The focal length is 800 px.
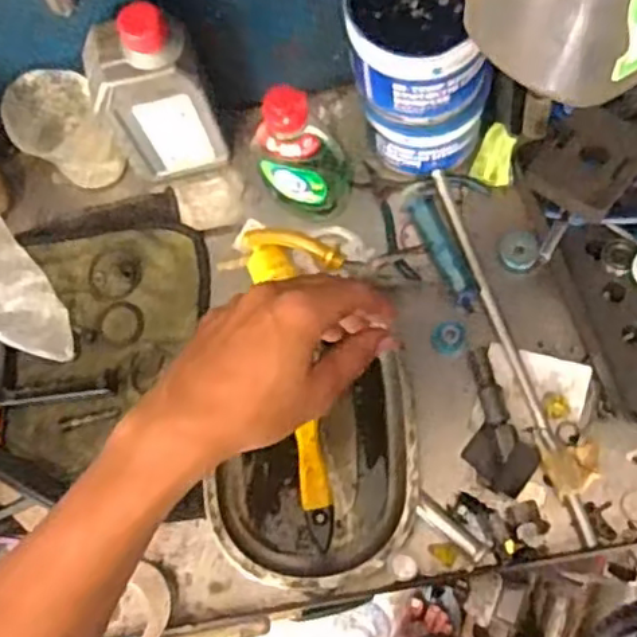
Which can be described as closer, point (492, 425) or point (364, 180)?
point (492, 425)

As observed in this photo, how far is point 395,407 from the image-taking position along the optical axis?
60.2 centimetres

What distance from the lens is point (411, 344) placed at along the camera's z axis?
64.0 centimetres

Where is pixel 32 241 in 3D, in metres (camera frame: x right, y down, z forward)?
(-0.235, -0.064, 0.682)

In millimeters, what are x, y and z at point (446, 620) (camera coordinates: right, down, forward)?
(215, 501, 1319)

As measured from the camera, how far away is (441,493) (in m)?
0.60

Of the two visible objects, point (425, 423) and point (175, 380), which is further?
point (425, 423)

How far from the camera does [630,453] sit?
591 millimetres

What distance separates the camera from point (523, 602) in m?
1.22

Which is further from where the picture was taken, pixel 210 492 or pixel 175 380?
pixel 210 492

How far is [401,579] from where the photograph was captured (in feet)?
1.92

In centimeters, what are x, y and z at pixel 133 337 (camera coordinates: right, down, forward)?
(-14.8, 1.6, 65.9)

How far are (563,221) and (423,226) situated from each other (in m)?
0.12

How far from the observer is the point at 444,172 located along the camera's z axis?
661 millimetres

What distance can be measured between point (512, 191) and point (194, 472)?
38.2cm

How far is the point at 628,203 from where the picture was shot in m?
0.59

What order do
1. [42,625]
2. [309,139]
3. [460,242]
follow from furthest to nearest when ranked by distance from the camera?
[460,242] > [309,139] > [42,625]

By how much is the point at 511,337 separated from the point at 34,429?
38.2 cm

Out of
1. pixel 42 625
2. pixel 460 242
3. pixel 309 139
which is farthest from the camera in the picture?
pixel 460 242

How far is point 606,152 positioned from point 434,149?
13.5 cm

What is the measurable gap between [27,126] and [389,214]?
300 mm

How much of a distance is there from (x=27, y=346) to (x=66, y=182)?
152 millimetres

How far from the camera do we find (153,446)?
1.324 ft
